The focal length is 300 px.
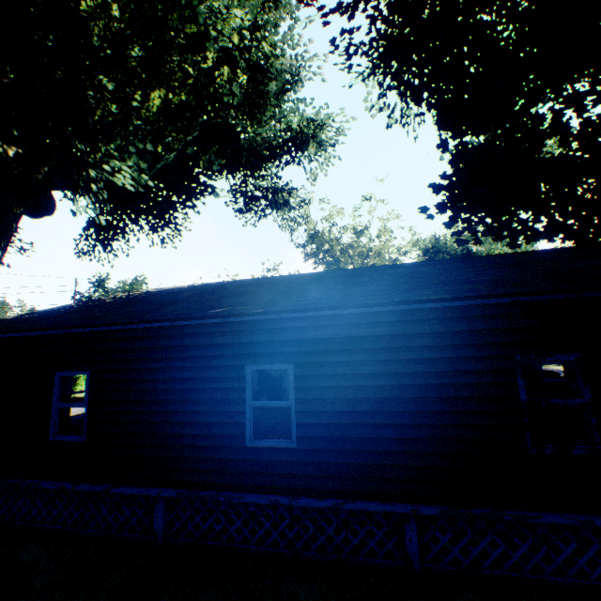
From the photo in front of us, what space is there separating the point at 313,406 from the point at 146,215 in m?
29.4

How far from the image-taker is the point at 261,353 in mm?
6293

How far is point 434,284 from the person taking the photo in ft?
18.7

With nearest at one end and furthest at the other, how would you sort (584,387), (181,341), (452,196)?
(584,387) < (181,341) < (452,196)

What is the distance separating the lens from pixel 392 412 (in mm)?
5555

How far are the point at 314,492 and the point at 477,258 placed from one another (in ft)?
27.3

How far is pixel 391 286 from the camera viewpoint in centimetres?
598

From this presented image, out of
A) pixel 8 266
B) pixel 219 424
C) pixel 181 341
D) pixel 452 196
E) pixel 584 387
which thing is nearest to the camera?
pixel 584 387

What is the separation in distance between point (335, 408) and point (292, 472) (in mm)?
1499

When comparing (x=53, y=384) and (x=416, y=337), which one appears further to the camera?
(x=53, y=384)

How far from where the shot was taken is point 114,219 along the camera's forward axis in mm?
29938

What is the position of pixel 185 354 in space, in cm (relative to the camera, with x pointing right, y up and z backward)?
(-256, -120, -668)

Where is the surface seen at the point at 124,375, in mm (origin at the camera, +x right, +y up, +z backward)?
(-4074, -1727, -6953)

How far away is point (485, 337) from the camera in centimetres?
539

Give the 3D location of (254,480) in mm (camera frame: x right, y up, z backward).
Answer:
(-918, -3551, -5934)

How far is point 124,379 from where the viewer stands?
694 cm

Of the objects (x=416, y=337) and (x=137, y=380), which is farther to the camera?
(x=137, y=380)

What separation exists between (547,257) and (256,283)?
820cm

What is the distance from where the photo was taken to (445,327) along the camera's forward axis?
5570 millimetres

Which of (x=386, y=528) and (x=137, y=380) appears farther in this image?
(x=137, y=380)

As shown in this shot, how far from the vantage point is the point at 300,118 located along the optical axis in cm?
2678

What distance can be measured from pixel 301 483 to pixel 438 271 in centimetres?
567

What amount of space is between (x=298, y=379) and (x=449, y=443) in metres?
2.91
